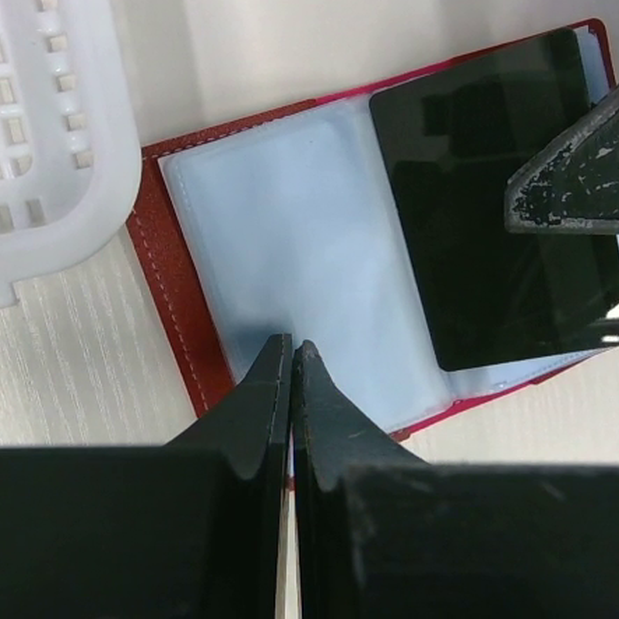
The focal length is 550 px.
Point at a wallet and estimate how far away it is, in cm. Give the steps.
Location: (302, 220)
Edges: (355, 89), (447, 415)
Apparent span = sqrt((447 - 355)^2 + (415 - 89)^2) = 339 px
Physical span ≈ 10.2 cm
Depth = focal length * physical span / apparent span = 550 * 10.2 / 339 = 16.5 cm
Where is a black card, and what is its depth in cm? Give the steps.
Location: (505, 296)
Edges: (470, 60), (532, 357)
Apparent span = sqrt((532 - 470)^2 + (357 - 60)^2) = 303 px
Physical span ≈ 8.9 cm
Depth = focal length * physical span / apparent span = 550 * 8.9 / 303 = 16.2 cm
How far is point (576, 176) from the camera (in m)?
0.14
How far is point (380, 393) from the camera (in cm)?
16.2
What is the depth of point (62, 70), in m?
0.14
